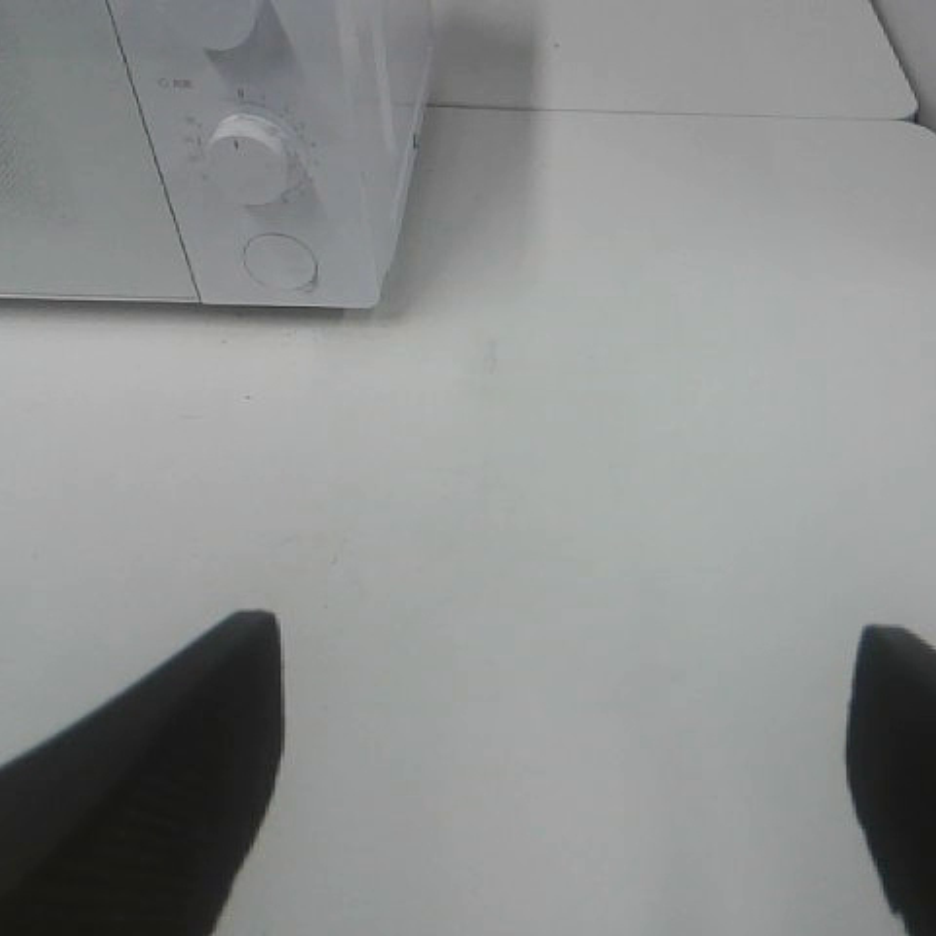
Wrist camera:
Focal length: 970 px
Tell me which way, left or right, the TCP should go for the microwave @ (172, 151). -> left
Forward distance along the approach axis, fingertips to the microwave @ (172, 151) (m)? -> 0.359 m
